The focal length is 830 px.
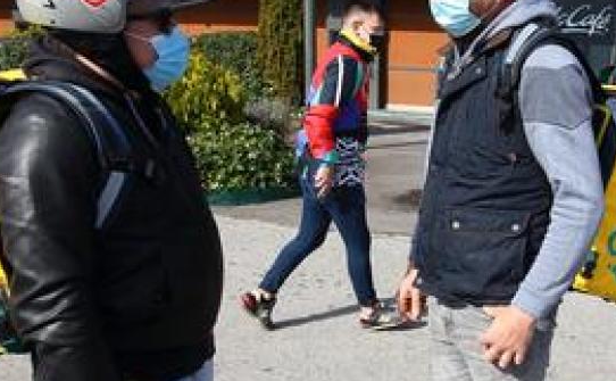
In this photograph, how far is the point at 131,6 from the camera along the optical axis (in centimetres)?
194

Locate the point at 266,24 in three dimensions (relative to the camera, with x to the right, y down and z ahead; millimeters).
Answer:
(-698, -2922, 15421)

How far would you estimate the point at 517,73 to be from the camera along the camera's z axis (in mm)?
2147

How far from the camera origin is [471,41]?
2.40 meters

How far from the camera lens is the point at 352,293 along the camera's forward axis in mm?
5976

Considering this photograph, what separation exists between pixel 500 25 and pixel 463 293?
0.73m

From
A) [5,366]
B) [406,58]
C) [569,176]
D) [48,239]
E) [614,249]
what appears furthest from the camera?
[406,58]

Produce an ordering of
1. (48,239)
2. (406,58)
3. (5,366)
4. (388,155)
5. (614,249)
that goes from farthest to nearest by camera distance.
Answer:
1. (406,58)
2. (388,155)
3. (5,366)
4. (614,249)
5. (48,239)

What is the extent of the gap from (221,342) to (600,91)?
10.3ft

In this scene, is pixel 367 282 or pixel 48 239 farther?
pixel 367 282

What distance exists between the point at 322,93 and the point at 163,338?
9.94 ft

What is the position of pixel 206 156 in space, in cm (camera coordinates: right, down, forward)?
(-105, -34, 902)

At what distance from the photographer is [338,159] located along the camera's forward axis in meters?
4.87

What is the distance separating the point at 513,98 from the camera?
2174mm

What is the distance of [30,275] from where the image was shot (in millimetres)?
1709

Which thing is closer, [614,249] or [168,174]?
[168,174]

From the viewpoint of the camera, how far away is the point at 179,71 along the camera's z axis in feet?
7.12

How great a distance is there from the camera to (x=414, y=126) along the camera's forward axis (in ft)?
59.2

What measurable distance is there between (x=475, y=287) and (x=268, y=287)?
303 centimetres

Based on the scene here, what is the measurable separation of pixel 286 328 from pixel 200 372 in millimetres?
3097

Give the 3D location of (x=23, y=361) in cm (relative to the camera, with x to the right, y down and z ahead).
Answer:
(-157, 95, 469)

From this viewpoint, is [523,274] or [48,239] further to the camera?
[523,274]

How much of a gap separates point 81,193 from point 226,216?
21.8 feet
